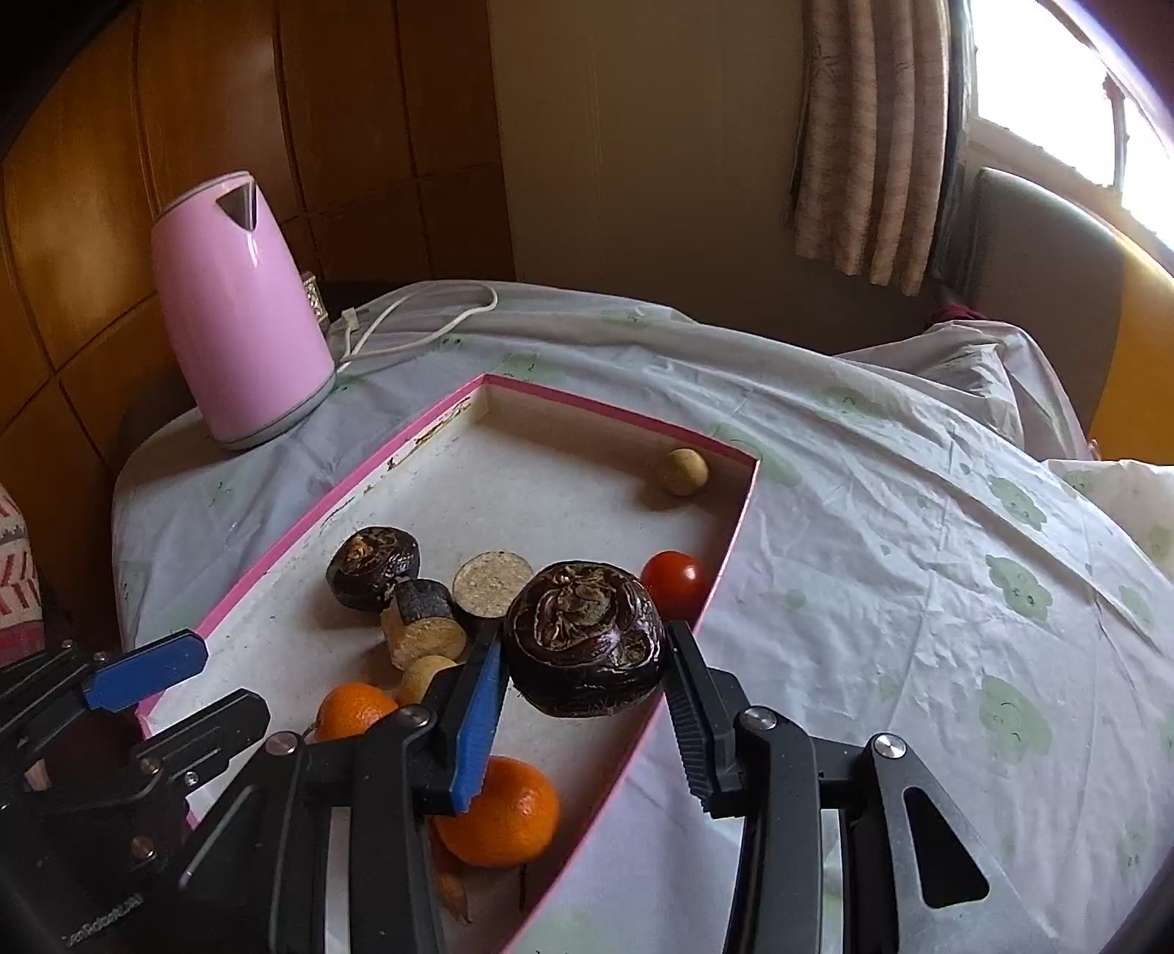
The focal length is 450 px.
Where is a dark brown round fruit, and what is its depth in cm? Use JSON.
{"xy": [585, 643], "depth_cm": 10.3}
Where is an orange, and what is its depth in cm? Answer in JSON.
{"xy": [507, 826], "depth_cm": 10.7}
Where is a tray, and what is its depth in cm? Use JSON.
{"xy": [536, 472], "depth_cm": 25.9}
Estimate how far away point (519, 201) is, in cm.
134.1
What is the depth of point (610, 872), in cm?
12.1
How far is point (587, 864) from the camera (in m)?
0.12
